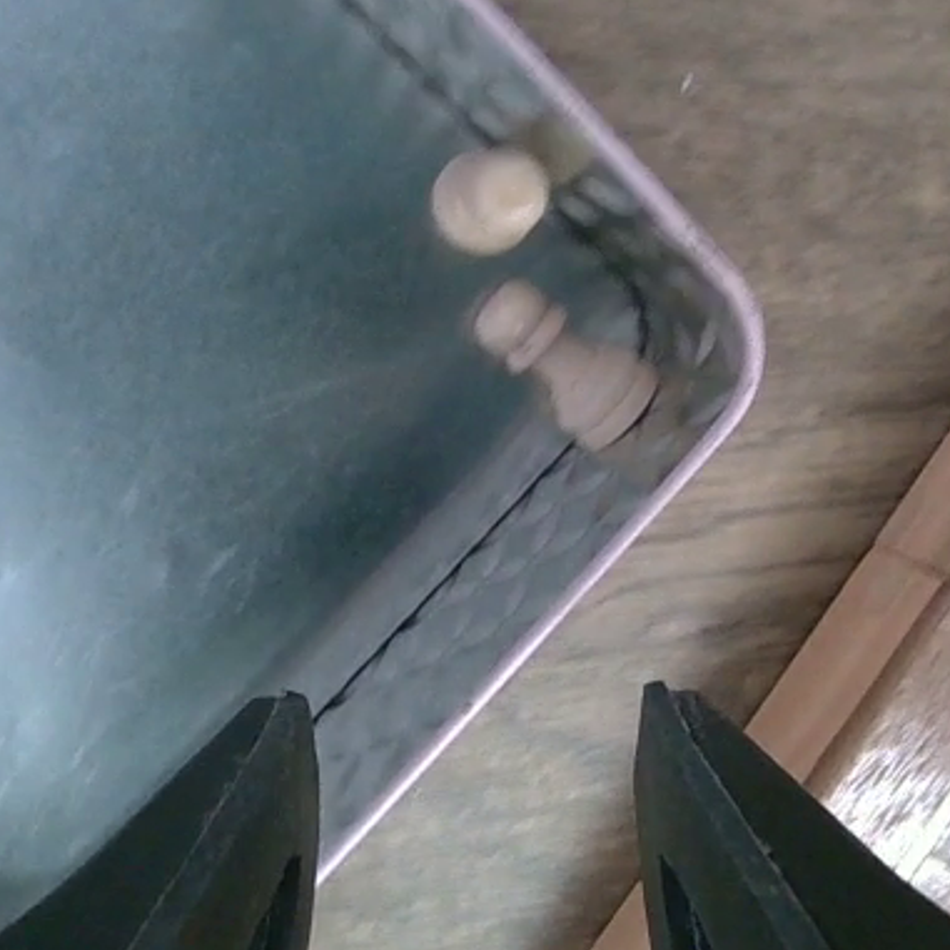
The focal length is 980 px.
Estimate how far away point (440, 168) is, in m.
0.158
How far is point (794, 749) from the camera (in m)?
0.162
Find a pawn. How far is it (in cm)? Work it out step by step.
Location: (489, 198)
Edge pixels: (491, 150), (491, 253)
Apparent span = 253 - 150 = 103 px
Physical span: about 1.5 cm
Distance from the camera = focal length * physical span / apparent span = 980 * 1.5 / 103 = 14.3 cm
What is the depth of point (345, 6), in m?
0.154
